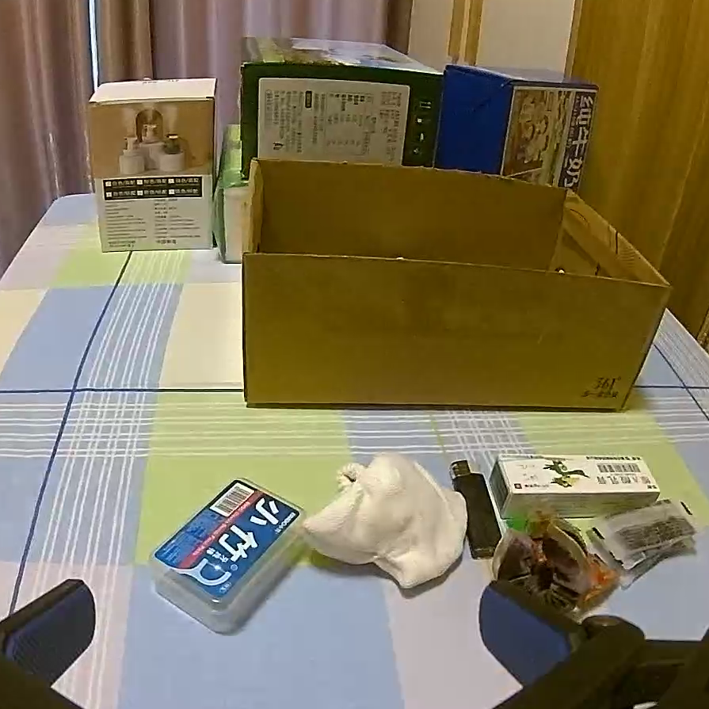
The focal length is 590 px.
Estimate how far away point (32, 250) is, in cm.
64.9
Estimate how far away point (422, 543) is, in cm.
33.6
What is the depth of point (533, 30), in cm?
74.2
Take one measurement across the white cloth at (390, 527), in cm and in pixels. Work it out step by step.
True span ≈ 6.9 cm
Edge pixels: (363, 565), (429, 474)
Span in the image = sqrt((429 - 363)^2 + (565 - 474)^2) = 112 px
